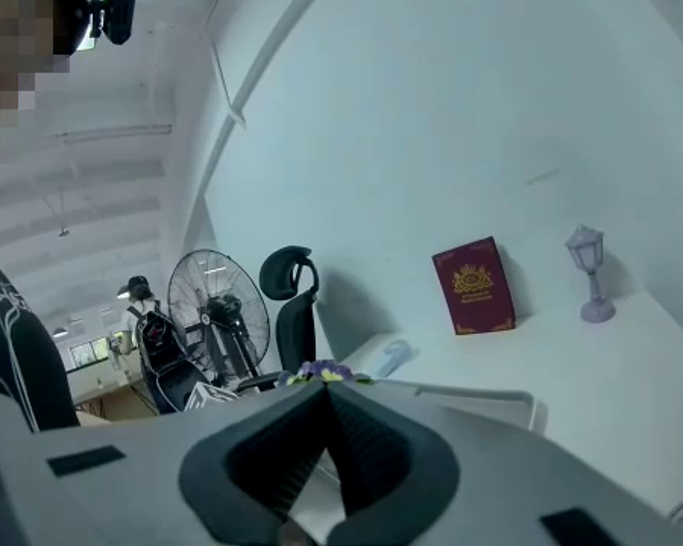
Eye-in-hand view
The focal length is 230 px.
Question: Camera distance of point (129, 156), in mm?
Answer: 2231 millimeters

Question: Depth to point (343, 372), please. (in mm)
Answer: 299 millimeters

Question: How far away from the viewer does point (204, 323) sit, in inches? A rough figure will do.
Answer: 47 inches

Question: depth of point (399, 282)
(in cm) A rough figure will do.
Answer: 71 centimeters

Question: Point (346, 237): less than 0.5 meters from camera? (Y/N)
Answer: N

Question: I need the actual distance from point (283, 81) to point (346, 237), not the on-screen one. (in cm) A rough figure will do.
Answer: 75 centimeters

